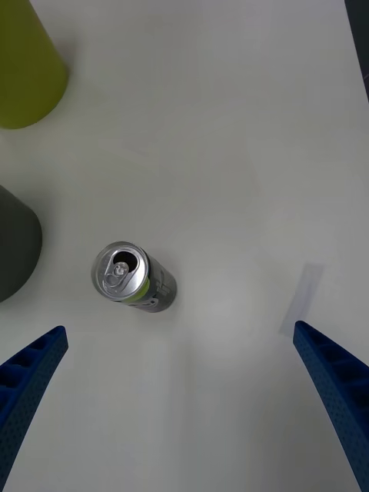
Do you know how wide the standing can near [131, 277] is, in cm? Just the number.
4.9

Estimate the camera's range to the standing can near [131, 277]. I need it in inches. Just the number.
10.0

